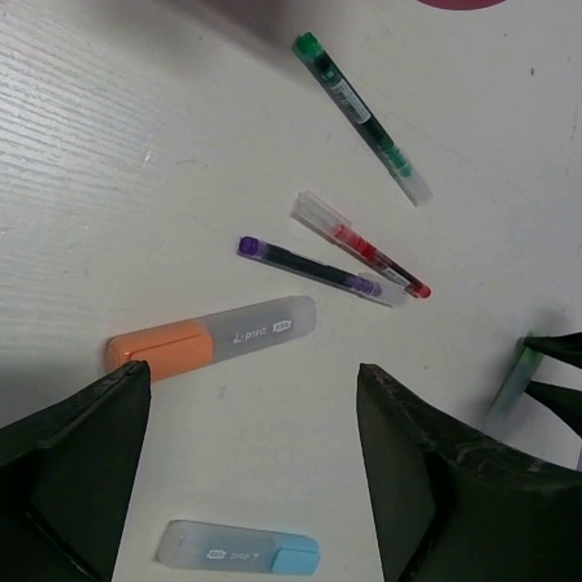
| the orange marker depth along approach from the gripper tips | 2 inches. |
| closest to fingertips between the green pen at (309, 51) and the red pen at (312, 211) | The red pen. |
